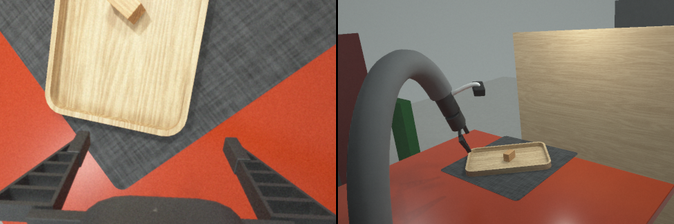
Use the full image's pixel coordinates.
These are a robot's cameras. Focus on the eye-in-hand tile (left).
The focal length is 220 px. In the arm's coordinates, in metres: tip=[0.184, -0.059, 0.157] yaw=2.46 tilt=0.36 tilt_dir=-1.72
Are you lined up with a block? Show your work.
Block: at (124, 2)
Going straight down, the gripper lands at: (169, 115)
Offset right in the picture ≈ -0.059 m
Offset up in the picture ≈ 0.139 m
Picture right, in the arm's axes = (cos(yaw), sin(yaw)) = (cos(2.46), sin(2.46)) = (-0.777, 0.630)
Picture up, in the arm's axes = (-sin(yaw), cos(yaw)) = (-0.630, -0.777)
Move = offset right · picture right + offset up · picture up = -0.059 · (-0.777, 0.630) + 0.139 · (-0.630, -0.777) = (-0.042, -0.145) m
Goal = tip + move = (0.184, -0.059) + (-0.042, -0.145) = (0.142, -0.204) m
Distance to move = √((-0.042)² + (-0.145)²) = 0.151 m
Lined up (within 0.02 m)? 0.151 ≥ 0.02, so no
